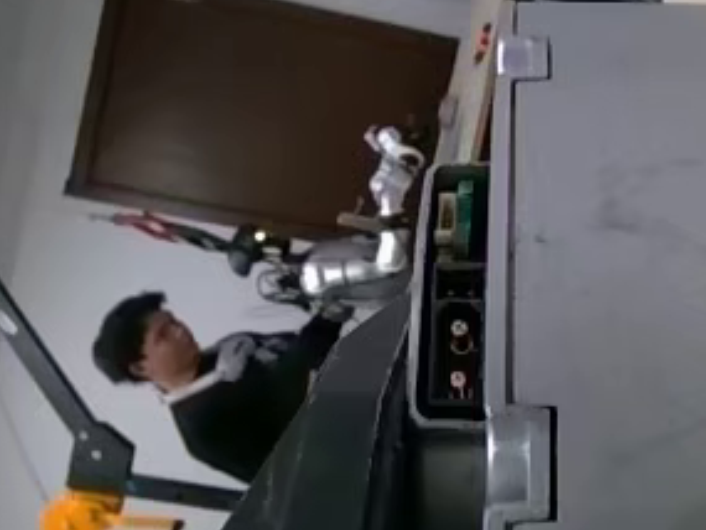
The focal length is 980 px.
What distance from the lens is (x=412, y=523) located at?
7.6 cm

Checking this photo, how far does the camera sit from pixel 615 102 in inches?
3.13

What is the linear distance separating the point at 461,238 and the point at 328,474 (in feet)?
0.100

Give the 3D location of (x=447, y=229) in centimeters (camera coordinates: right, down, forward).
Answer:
(0.9, -0.4, 9.4)

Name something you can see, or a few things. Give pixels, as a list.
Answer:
- brown door [239, 122]

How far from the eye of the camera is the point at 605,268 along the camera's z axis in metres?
0.071

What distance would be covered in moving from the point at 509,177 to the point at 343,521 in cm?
2.9

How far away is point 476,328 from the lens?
8.4cm

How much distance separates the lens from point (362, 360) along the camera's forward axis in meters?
0.085

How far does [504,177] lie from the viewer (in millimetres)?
77

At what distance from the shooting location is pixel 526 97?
3.24 inches

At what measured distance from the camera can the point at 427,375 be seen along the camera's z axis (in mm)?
81

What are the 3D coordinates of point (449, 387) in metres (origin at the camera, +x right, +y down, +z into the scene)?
(0.008, 0.010, 0.079)
